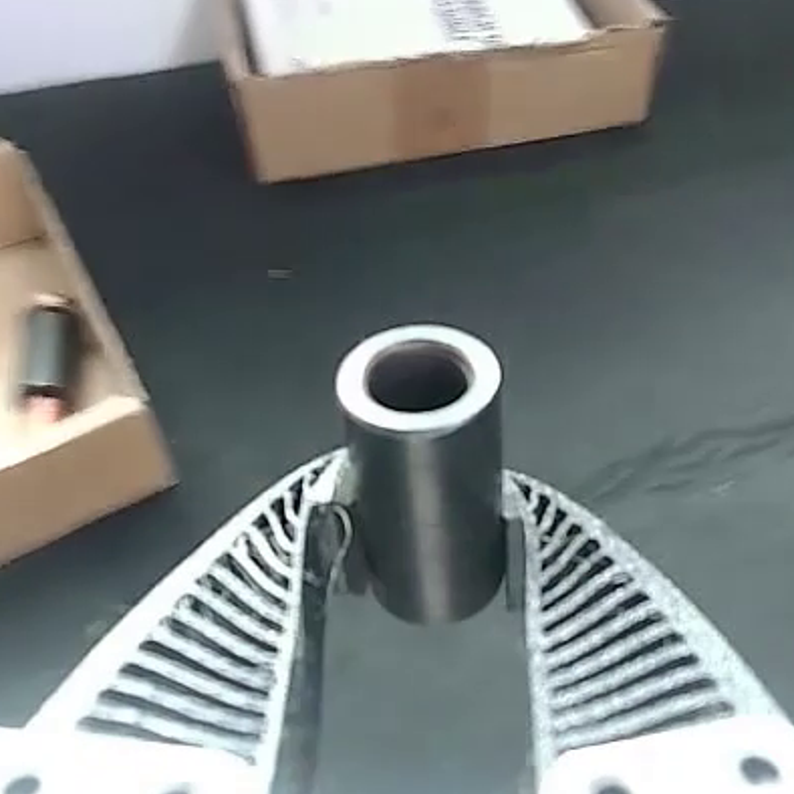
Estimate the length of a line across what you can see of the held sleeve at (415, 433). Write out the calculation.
Physical size ≈ 4.1 cm
Edge pixels: (412, 326), (422, 624)
Size in pixels = sqrt((422 - 412)^2 + (624 - 326)^2) = 298 px
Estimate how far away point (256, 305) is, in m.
0.360
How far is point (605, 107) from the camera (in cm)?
42.8
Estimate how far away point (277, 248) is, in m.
0.384
